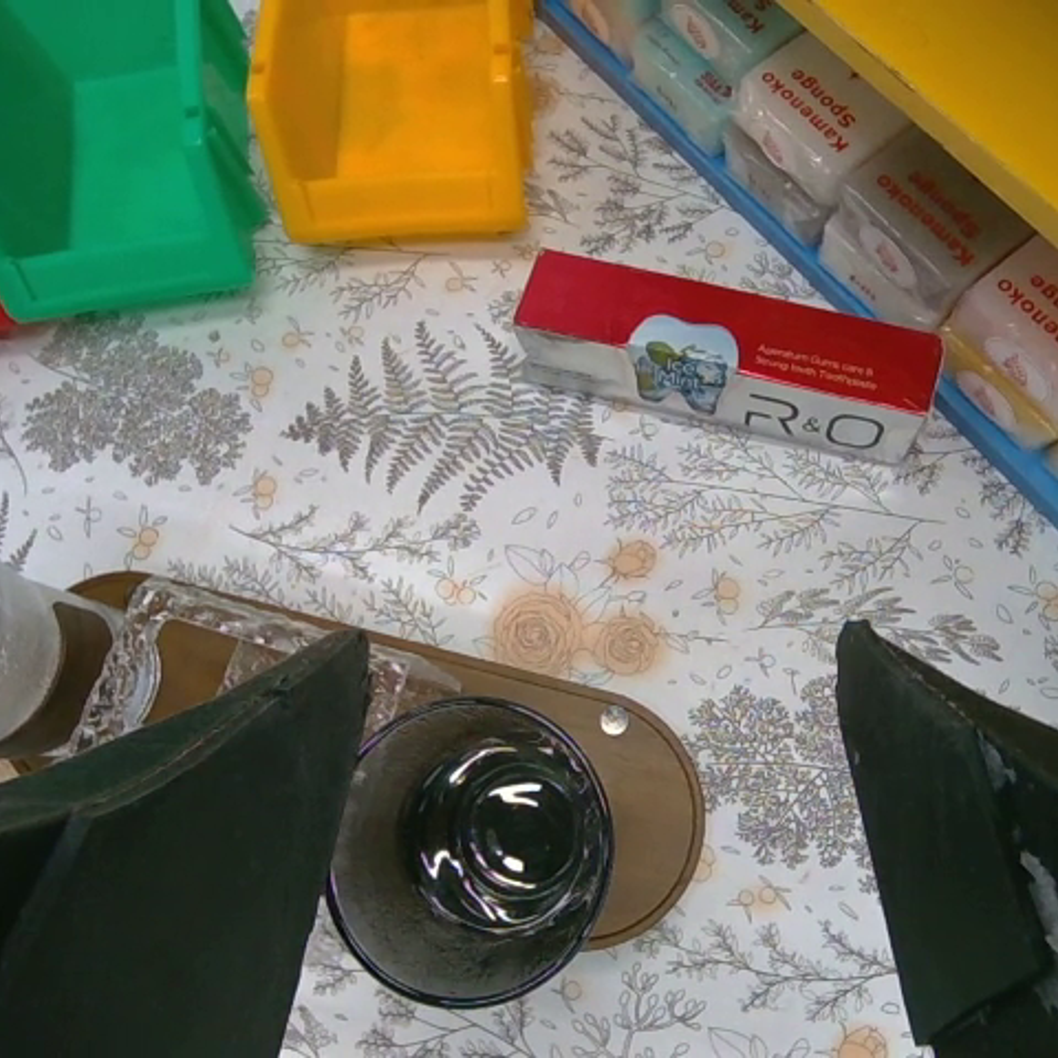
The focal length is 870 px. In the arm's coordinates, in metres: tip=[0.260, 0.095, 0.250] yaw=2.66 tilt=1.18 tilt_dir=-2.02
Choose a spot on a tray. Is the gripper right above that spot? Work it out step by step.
Tray: pixel (644, 770)
Spot straight below the gripper: (640, 746)
Offset right in the image ≈ 0.002 m
Offset up in the image ≈ -0.009 m
Image right, in the arm's axes = (cos(yaw), sin(yaw)) = (cos(2.66), sin(2.66)) = (-0.886, 0.463)
Image up, in the arm's axes = (-sin(yaw), cos(yaw)) = (-0.463, -0.886)
Move = offset right * image right + offset up * image up = 0.002 * (-0.886, 0.463) + (-0.009) * (-0.463, -0.886) = (0.002, 0.009) m
Goal = tip + move = (0.260, 0.095) + (0.002, 0.009) = (0.262, 0.104) m
Length of the move = sqrt(0.002^2 + 0.009^2) = 0.009 m
Lined up (within 0.02 m)? 0.009 < 0.02, so yes
